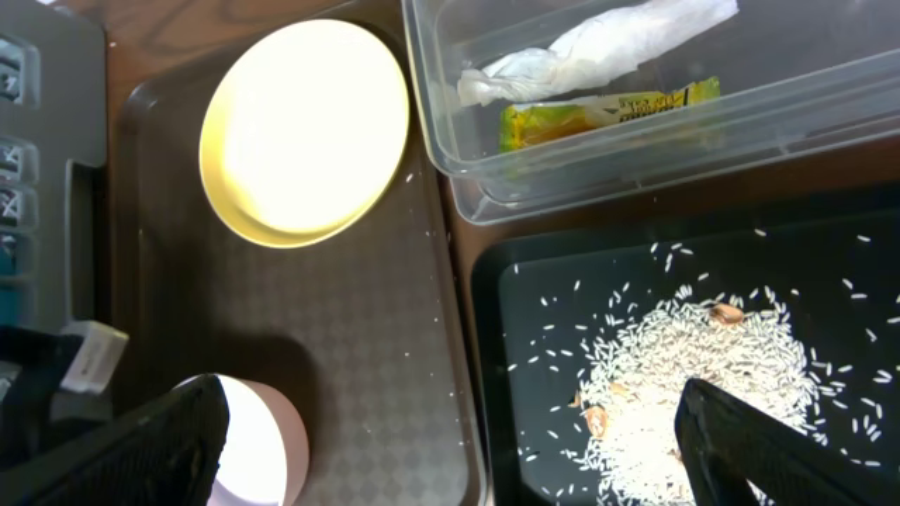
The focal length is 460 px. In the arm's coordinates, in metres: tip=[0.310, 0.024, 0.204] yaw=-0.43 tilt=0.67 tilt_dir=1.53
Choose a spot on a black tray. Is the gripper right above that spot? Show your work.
Black tray: at (810, 252)
Going straight down, the gripper lands at: (541, 363)
Gap right in the image ≈ 0.154 m
Gap up in the image ≈ 0.065 m
Image right, in the arm's axes = (cos(yaw), sin(yaw)) = (cos(-0.43), sin(-0.43)) = (0.909, -0.417)
Image up, in the arm's axes = (-sin(yaw), cos(yaw)) = (0.417, 0.909)
Move = gap right × image right + gap up × image up = 0.154 × (0.909, -0.417) + 0.065 × (0.417, 0.909) = (0.167, -0.005) m
Goal = tip + move = (0.310, 0.024) + (0.167, -0.005) = (0.477, 0.019) m
Distance to move = √(0.167² + (-0.005)²) = 0.167 m
Lined up (within 0.02 m)? 0.167 ≥ 0.02, so no
